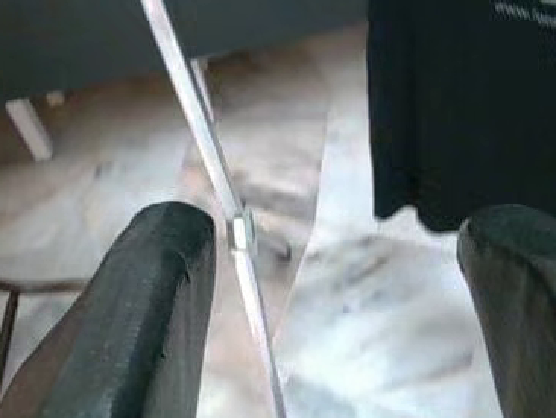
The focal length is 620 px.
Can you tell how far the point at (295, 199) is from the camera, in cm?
123 cm.
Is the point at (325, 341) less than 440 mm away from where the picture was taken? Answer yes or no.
no
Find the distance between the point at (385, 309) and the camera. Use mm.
The depth is 1009 mm.
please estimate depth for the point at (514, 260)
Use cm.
Roughly 8 cm from the viewpoint.
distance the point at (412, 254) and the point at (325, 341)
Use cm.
About 23 cm.
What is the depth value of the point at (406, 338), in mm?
Approximately 966 mm.
